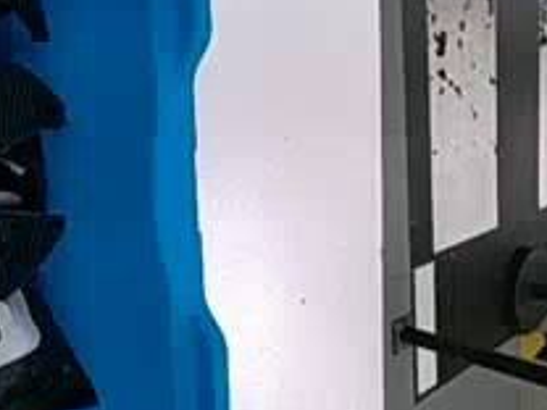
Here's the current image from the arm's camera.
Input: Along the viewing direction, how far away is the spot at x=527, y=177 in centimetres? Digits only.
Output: 206
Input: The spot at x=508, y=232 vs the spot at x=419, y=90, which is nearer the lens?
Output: spot at x=419, y=90
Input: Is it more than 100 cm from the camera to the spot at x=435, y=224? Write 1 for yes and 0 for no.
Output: 1
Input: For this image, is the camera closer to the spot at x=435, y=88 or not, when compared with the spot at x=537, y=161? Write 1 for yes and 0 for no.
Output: 1
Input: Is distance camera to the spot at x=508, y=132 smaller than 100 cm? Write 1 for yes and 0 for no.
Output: 0
